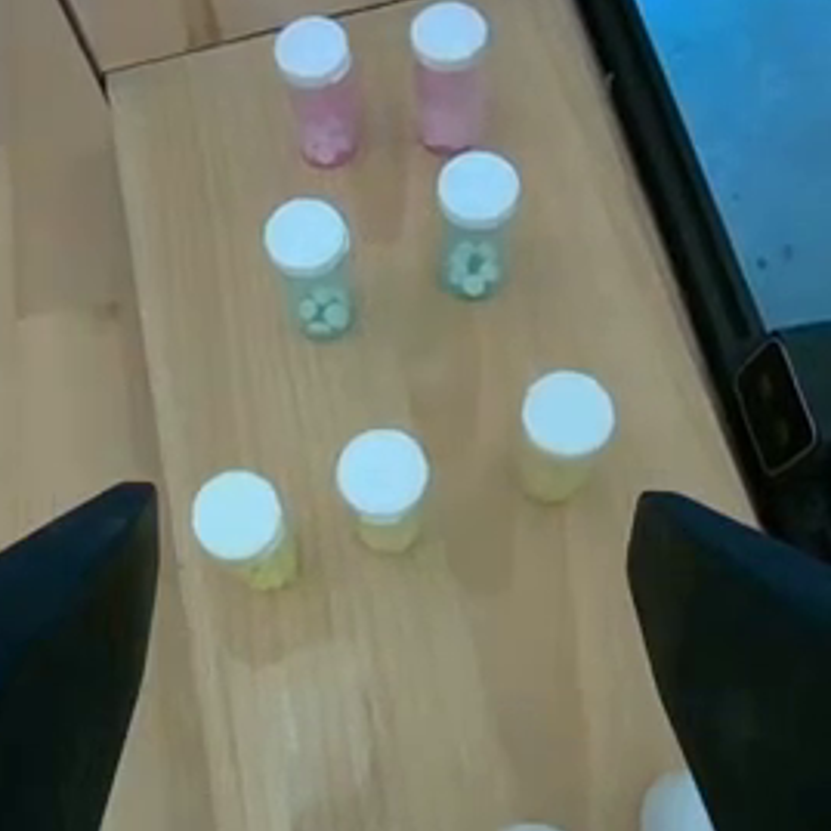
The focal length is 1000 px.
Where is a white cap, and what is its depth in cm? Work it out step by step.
Location: (474, 180)
Edge pixels: (440, 191), (520, 191)
Size in pixels = 520 - 440 = 80 px
Physical size ~ 2.6 cm
Depth = focal length * physical size / size in pixels = 1000 * 2.6 / 80 = 32.5 cm
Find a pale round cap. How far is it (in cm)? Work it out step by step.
Location: (384, 468)
Edge pixels: (338, 474), (427, 474)
Size in pixels = 427 - 338 = 89 px
Physical size ~ 2.6 cm
Depth = focal length * physical size / size in pixels = 1000 * 2.6 / 89 = 29.2 cm
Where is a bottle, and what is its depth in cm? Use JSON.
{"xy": [310, 47], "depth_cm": 35.8}
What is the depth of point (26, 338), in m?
0.449
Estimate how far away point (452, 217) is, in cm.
33.1
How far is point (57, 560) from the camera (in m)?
0.084
